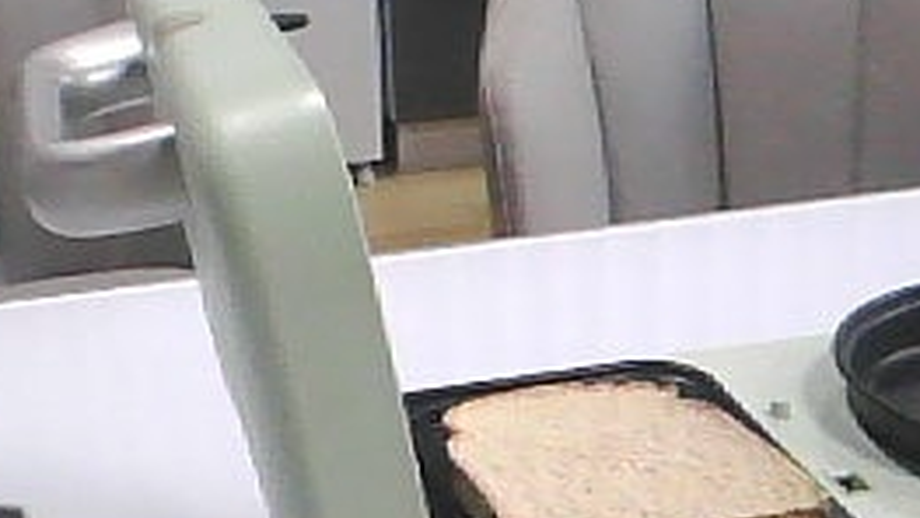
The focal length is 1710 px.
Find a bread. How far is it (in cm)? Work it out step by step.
Position in the image: (603, 484)
Endpoints: (467, 499), (786, 458)
Size in pixels = √((786 - 467)² + (499 - 458)²) = 322 px
Actual size ≈ 10.6 cm
Distance from the camera = focal length · actual size / size in pixels = 1710 · 10.6 / 322 = 56.3 cm
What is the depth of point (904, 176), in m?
1.489
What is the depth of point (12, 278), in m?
1.787
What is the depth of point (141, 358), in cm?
84.0
